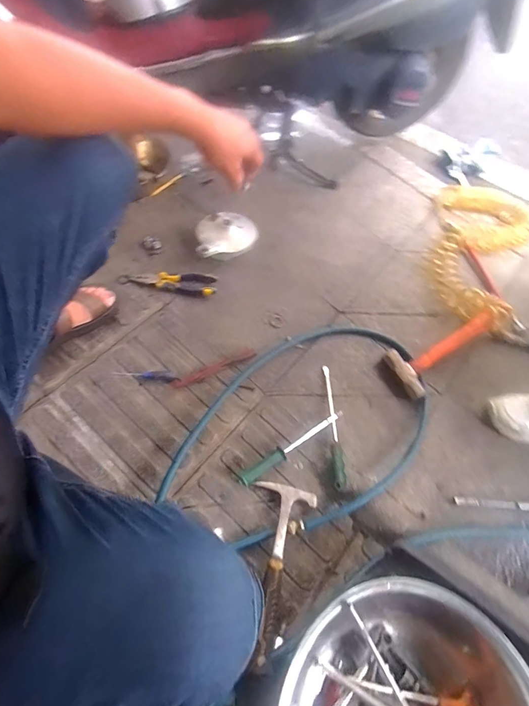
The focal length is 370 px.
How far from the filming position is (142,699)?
0.886ft

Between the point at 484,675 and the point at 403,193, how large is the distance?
1157 mm

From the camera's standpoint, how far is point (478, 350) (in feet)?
3.07

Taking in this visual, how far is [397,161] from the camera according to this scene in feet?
4.12

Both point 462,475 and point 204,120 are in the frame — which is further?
point 462,475

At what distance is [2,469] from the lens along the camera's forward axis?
34.4 cm

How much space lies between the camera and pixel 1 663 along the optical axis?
0.892 ft

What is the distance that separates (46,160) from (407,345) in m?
0.79

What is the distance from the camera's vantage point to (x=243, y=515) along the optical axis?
0.69 meters

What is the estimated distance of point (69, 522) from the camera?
35.2 cm

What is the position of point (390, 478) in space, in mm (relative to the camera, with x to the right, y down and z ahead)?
(245, 243, 738)

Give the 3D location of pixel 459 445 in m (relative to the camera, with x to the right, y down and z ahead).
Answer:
(0.423, 0.200, 0.825)

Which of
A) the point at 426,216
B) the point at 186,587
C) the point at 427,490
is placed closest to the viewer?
the point at 186,587

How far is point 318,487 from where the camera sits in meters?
0.73

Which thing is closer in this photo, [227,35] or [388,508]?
[388,508]

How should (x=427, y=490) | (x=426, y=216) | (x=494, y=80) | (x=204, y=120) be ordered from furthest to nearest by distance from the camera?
(x=494, y=80), (x=426, y=216), (x=427, y=490), (x=204, y=120)

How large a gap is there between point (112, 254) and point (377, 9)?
788 millimetres

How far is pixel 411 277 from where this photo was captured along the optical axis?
40.07 inches

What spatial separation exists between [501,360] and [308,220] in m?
0.61

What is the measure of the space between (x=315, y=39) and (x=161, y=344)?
0.73m

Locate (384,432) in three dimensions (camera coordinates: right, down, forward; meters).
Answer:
(0.256, 0.169, 0.806)

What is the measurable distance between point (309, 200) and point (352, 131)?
418 millimetres

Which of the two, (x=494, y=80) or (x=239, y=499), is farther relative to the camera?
(x=494, y=80)
